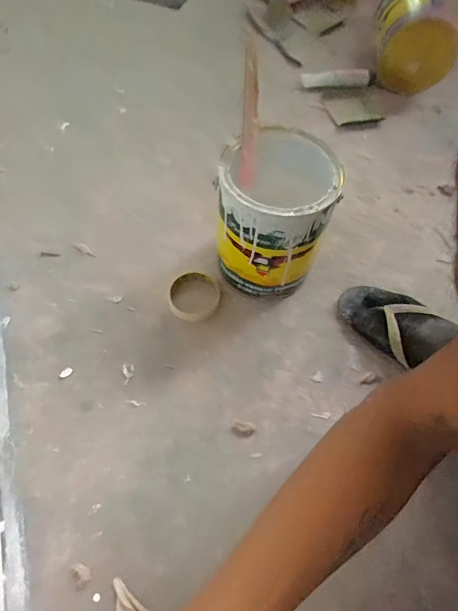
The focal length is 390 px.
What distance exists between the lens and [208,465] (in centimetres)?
52.0

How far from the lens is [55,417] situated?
1.767 feet

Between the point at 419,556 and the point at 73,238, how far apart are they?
69.5 cm

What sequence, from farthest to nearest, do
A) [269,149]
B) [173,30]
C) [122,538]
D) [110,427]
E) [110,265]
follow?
1. [173,30]
2. [110,265]
3. [269,149]
4. [110,427]
5. [122,538]

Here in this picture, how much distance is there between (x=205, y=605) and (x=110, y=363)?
366 millimetres

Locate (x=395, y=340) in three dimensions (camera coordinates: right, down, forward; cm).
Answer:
(24.8, 5.3, 58.4)

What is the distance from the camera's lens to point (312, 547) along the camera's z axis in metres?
0.30

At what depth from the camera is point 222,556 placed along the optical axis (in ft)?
1.53

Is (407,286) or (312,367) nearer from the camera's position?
(312,367)

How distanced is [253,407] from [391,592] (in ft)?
0.87

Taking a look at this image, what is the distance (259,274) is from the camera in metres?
0.59

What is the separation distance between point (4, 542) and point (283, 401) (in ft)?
1.27

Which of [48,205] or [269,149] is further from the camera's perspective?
[48,205]

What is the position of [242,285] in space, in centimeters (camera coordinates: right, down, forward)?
(2.2, -3.3, 64.2)

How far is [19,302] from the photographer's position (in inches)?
24.52

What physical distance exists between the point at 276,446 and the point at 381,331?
0.789 feet

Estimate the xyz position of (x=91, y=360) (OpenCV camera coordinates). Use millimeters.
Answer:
(-206, 83, 583)

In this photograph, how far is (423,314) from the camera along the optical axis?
1.980 ft

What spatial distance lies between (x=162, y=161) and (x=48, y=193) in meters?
0.24

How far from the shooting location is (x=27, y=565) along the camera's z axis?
1.484 ft

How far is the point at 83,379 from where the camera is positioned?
1.869 ft

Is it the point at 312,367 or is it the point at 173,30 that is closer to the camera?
the point at 312,367

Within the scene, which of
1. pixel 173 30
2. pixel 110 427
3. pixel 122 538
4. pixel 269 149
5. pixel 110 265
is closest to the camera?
pixel 122 538
